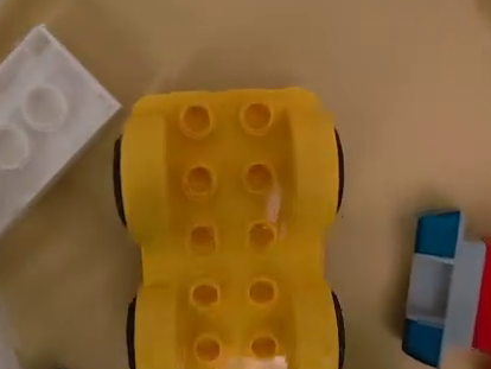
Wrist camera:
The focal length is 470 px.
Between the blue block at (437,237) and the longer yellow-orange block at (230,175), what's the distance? 7.0 cm.
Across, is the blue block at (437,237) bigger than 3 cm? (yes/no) No.
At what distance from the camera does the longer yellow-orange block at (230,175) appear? 12.5 cm.
